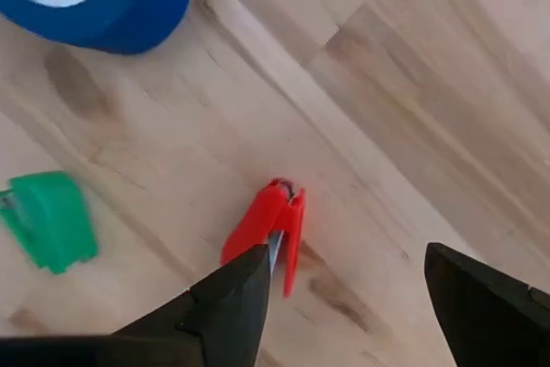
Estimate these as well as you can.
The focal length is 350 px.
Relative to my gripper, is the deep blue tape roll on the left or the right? left
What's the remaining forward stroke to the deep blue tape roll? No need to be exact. ~2 centimeters
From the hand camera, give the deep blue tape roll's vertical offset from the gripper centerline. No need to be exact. 7 centimeters up
